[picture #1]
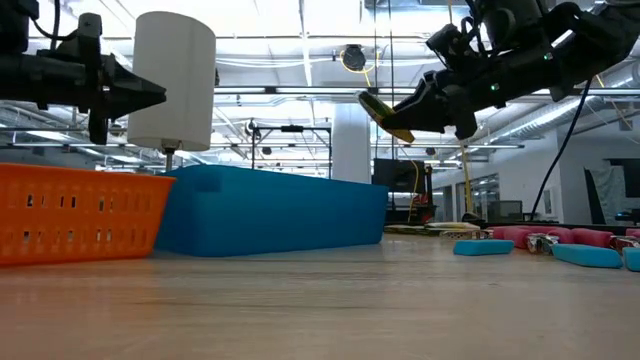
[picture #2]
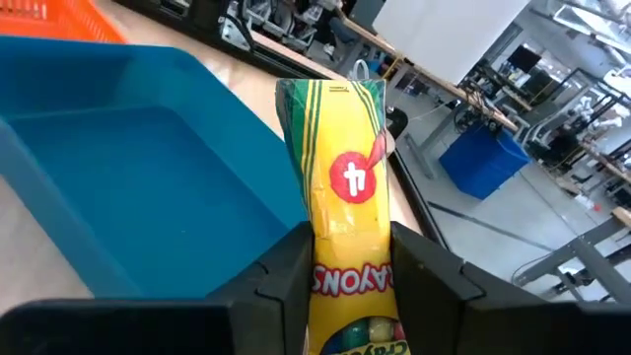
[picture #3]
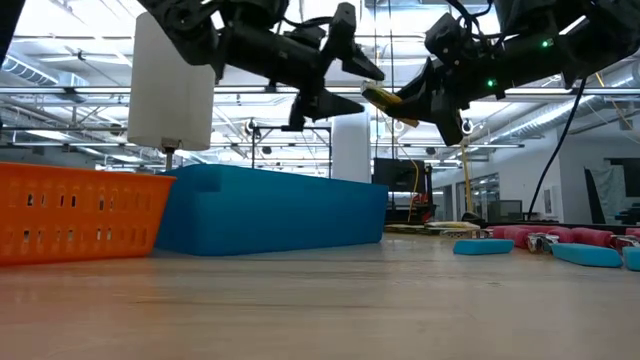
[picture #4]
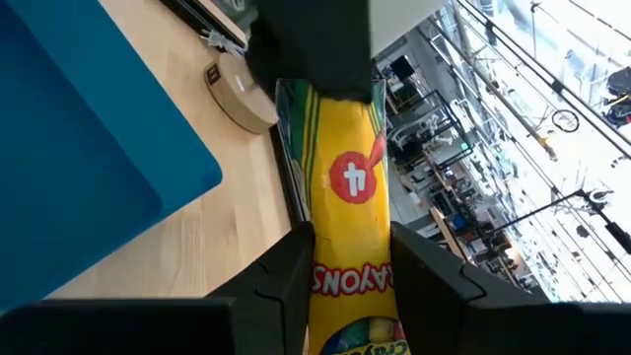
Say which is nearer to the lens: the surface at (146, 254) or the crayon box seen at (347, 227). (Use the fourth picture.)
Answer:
The crayon box seen at (347, 227)
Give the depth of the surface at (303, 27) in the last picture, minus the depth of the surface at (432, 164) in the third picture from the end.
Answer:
-3.15 m
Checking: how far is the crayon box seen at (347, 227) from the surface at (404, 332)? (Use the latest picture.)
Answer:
0.03 m
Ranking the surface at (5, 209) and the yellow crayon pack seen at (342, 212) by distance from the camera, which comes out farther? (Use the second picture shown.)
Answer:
The surface at (5, 209)
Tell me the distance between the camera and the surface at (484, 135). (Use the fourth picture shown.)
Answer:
5.03 m
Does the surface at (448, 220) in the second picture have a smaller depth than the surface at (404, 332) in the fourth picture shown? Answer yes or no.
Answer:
No
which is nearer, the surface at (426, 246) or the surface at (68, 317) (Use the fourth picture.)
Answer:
The surface at (68, 317)
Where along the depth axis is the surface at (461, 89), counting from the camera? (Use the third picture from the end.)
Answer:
2.55 m
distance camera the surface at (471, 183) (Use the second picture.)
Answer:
3.08 m
